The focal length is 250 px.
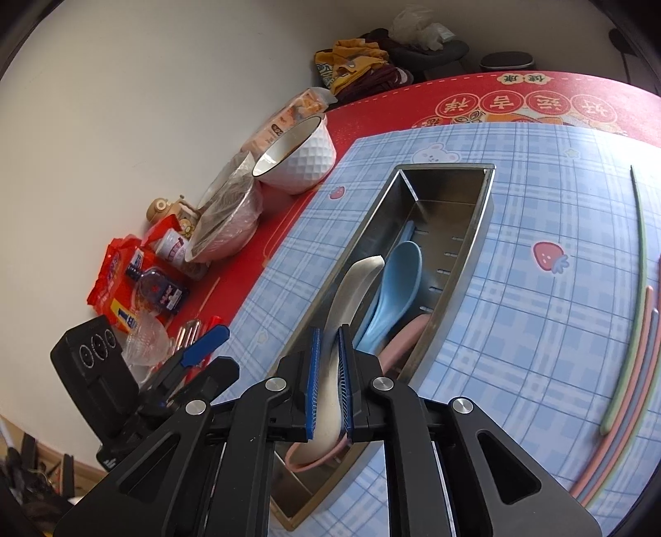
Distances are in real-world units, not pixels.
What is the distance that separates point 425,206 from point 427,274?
76 millimetres

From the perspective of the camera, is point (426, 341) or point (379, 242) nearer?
point (426, 341)

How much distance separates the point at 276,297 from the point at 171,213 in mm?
410

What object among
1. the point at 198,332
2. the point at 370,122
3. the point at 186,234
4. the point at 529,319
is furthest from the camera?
the point at 186,234

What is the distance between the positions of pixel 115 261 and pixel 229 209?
1.155 ft

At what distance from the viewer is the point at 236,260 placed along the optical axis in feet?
1.404

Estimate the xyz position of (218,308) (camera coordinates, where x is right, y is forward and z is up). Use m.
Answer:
(-0.172, 0.381, -0.054)

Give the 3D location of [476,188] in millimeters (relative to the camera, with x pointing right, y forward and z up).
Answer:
(121, 171, 69)

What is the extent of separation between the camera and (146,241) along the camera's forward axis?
0.446m

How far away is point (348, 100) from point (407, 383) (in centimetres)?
75.0

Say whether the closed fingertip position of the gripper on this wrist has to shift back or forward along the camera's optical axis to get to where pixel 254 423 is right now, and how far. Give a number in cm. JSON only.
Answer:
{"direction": "back", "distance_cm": 6.8}

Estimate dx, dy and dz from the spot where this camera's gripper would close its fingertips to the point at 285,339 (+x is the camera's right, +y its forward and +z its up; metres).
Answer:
(-0.042, 0.118, -0.028)

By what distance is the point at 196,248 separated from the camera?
1.270 feet

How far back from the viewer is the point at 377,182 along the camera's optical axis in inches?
11.50

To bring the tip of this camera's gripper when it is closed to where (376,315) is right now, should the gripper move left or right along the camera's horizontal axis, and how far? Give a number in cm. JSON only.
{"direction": "right", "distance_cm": 3.5}

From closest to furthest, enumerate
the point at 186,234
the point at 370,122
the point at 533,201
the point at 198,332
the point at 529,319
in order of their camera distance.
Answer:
the point at 529,319
the point at 533,201
the point at 198,332
the point at 370,122
the point at 186,234

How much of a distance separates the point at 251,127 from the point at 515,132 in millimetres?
714

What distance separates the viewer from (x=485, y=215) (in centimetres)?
14.6

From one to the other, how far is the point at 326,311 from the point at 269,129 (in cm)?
58.6

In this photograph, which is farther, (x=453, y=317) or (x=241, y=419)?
(x=453, y=317)

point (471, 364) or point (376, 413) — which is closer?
point (376, 413)

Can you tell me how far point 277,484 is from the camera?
157 millimetres

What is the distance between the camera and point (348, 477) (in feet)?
0.379

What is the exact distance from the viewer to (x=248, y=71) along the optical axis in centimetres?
59.9

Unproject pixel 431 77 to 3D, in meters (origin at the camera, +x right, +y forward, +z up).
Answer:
(0.390, 0.671, 0.729)

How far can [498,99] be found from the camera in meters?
0.230

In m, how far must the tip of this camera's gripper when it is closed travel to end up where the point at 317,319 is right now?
0.059
